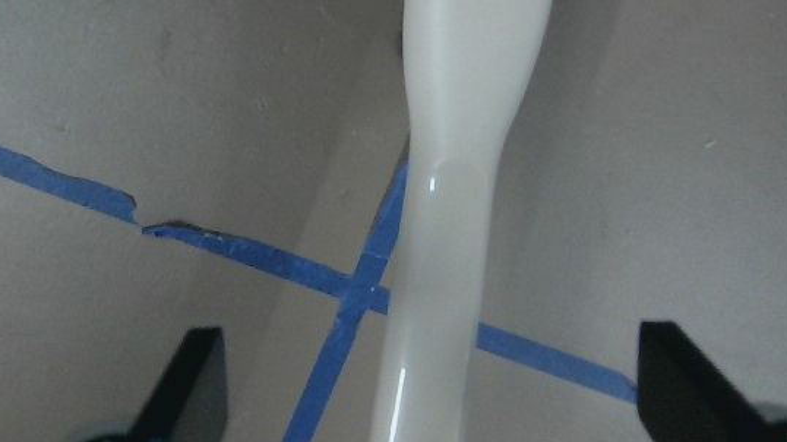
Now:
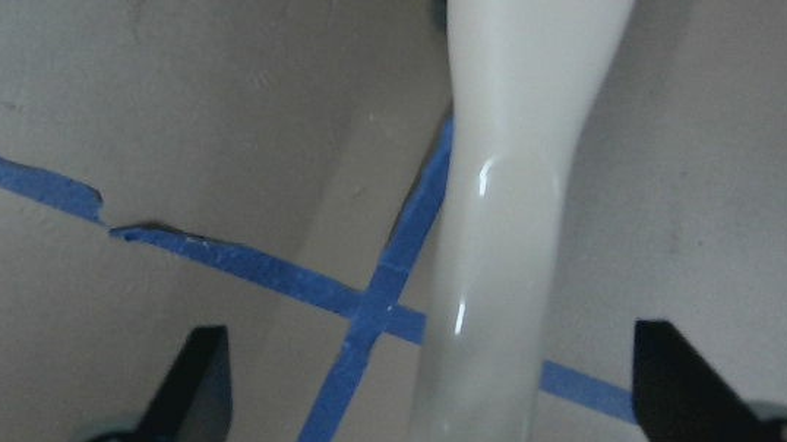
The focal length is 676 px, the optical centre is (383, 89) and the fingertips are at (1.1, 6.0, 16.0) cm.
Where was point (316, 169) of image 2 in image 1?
[310, 175]
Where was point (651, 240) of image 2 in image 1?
[586, 228]
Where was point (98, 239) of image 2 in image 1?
[133, 236]
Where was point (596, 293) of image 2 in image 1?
[542, 273]
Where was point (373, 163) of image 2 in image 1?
[356, 169]
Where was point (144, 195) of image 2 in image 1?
[170, 199]
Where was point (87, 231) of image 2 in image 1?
[123, 230]
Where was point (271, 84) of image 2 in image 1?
[271, 107]
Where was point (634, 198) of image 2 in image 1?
[570, 194]
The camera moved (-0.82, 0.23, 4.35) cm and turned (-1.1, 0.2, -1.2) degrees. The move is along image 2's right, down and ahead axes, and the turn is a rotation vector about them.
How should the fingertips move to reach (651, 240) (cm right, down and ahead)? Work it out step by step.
Match in image 1: (586, 228)
Lens distortion: small
Corrected for the turn = (586, 228) rotated by (1.1, -0.2, 1.2) degrees = (580, 219)
Shift in x = 580 - 651 = -71 px
Pixels from centre = 580 - 383 = 197 px
Depth = (focal length × move right - pixels from centre × move ahead) / shift = (676 × (-0.82) - 197 × 4.35) / (-71) = (-554.32 - 856.95) / (-71) = -1411.27 / (-71) = 19.9 cm
Right of the camera = (x - centre x) × depth / focal length = (651 - 383) × 19.9 / 676 = 7.9 cm
Down from the camera = (y - centre y) × depth / focal length = (240 - 89) × 19.9 / 676 = 4.4 cm
Offset = (right, down, depth) - fingertips = (7.9, 4.4, 19.9) - (1.1, 6.0, 16.0) = (6.8, -1.6, 3.9) cm
Between the fingers? no
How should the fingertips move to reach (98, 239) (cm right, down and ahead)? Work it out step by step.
Match in image 1: (133, 236)
Lens distortion: small
Corrected for the turn = (133, 236) rotated by (1.1, -0.2, 1.2) degrees = (128, 217)
Shift in x = 128 - 98 = 30 px
Pixels from centre = 128 - 383 = -255 px
Depth = (focal length × move right - pixels from centre × move ahead) / shift = (676 × (-0.82) - (-255) × 4.35) / 30 = (-554.32 - (-1109.25)) / 30 = 554.93 / 30 = 18.5 cm
Right of the camera = (x - centre x) × depth / focal length = (98 - 383) × 18.5 / 676 = -7.8 cm
Down from the camera = (y - centre y) × depth / focal length = (239 - 89) × 18.5 / 676 = 4.1 cm
Offset = (right, down, depth) - fingertips = (-7.8, 4.1, 18.5) - (1.1, 6.0, 16.0) = (-8.9, -1.9, 2.5) cm
Between the fingers? no
